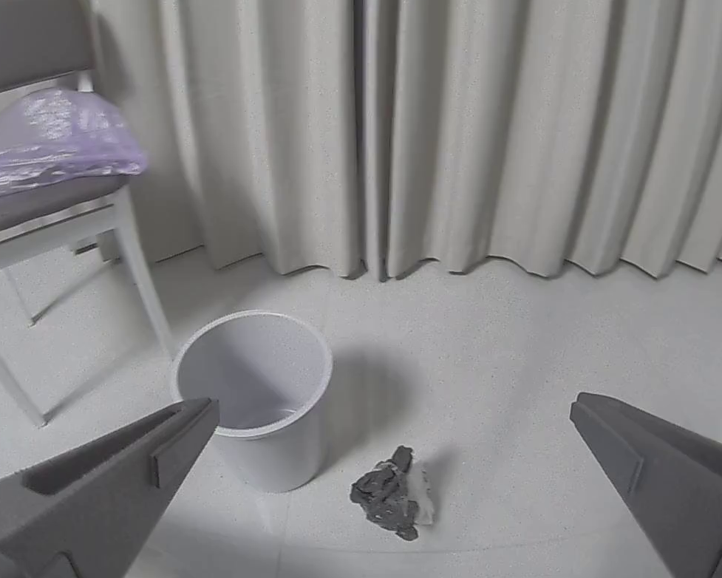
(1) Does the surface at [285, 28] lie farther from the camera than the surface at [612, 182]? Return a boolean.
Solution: false
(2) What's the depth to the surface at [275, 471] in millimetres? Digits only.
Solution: 553
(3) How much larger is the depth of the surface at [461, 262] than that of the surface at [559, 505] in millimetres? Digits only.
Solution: 471
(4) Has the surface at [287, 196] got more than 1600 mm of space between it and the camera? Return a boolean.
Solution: false
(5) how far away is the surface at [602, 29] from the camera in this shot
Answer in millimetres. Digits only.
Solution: 608
